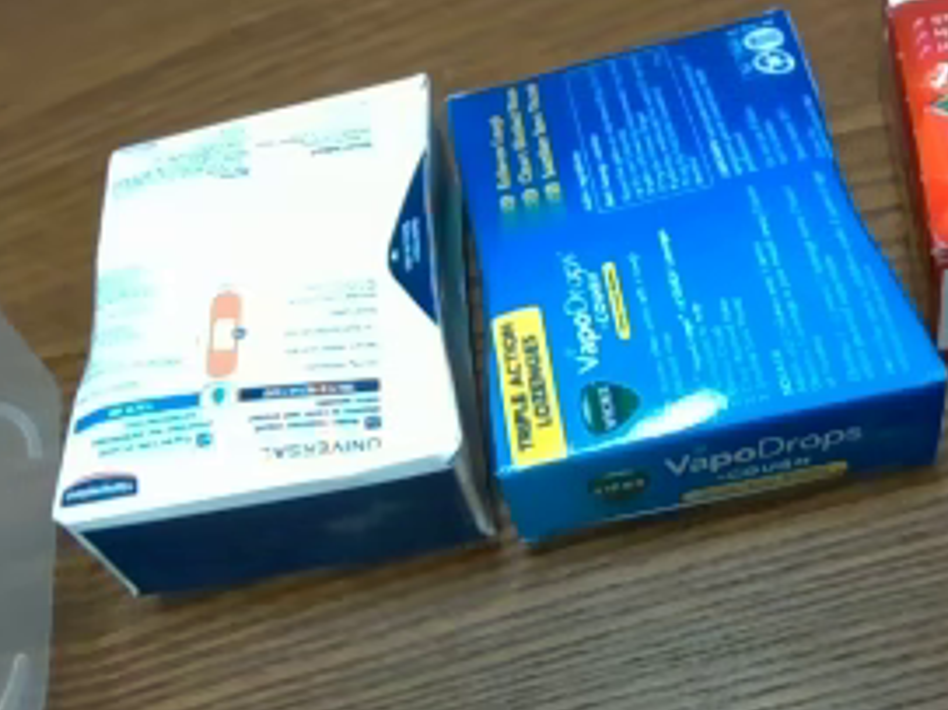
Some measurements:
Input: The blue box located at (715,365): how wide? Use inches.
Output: 2.9 in
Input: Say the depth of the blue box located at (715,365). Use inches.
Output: 8.2 in
